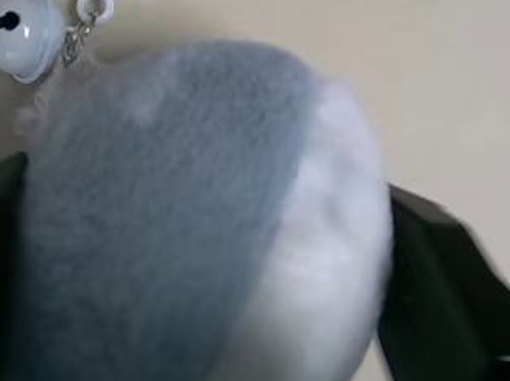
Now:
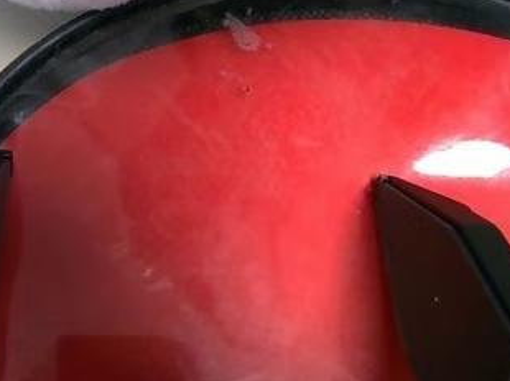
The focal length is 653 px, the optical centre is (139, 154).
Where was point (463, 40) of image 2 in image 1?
out of view
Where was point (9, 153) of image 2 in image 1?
moved
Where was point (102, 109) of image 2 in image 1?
out of view
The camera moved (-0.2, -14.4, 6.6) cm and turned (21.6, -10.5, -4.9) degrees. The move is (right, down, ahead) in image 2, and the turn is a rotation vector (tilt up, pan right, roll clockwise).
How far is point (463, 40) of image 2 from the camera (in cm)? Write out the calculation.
Match in image 1: out of view, so can't triangulate
Depth ~ 13.7 cm
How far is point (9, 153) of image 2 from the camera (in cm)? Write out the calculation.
Match in image 1: it moved, so can't triangulate
Depth ~ 12.6 cm
